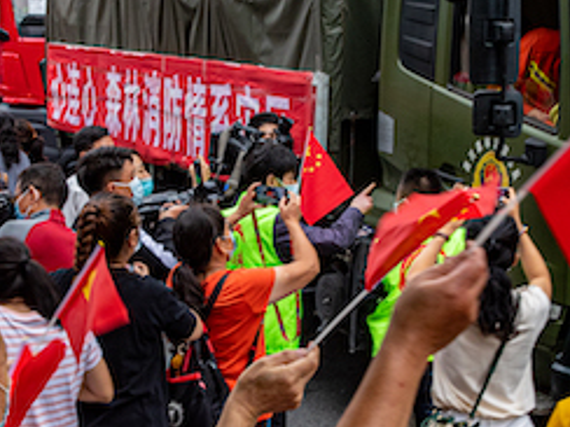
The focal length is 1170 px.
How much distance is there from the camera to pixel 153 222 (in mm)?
7631

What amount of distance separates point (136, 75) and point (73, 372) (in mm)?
7133

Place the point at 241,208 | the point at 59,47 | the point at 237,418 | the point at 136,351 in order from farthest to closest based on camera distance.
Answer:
1. the point at 59,47
2. the point at 241,208
3. the point at 136,351
4. the point at 237,418

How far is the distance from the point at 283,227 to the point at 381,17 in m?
2.59

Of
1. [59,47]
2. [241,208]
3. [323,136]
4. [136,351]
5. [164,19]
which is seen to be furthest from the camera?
[59,47]

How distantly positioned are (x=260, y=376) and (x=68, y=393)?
5.68 feet

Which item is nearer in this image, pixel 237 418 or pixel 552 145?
pixel 237 418

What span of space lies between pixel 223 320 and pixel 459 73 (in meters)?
2.59

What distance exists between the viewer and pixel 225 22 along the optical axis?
9.09 m

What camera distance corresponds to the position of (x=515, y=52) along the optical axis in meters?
5.72

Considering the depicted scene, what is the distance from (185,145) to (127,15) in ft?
7.12

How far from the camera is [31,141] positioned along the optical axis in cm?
961

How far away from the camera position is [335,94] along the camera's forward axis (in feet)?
25.3

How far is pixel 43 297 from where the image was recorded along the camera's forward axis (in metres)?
3.99

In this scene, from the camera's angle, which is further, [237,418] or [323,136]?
[323,136]

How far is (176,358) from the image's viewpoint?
4486 mm

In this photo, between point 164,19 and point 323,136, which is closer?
point 323,136

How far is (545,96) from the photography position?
6058 mm

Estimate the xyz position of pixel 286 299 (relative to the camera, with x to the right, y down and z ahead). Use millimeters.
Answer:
(5, 401, 5429)

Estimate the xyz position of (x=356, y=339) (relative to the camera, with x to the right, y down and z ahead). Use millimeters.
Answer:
(454, 806, 7484)

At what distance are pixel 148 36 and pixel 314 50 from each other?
327 cm

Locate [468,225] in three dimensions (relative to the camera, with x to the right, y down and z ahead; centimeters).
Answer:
(85, 5, 544)

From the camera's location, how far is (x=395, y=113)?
286 inches
